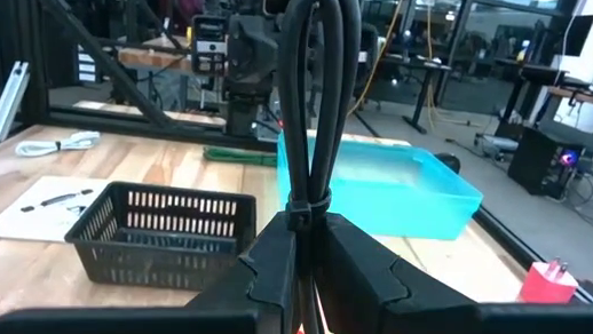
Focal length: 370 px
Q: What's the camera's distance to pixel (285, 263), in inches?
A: It's 2.9 inches away.
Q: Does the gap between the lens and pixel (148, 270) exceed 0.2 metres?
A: yes
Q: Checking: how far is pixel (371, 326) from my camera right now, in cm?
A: 7.1 centimetres, roughly.
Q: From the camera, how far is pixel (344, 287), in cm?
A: About 8.4 centimetres from the camera.
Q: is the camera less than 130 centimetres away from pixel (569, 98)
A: no
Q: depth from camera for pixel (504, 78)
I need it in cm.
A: 444.3 centimetres or so.
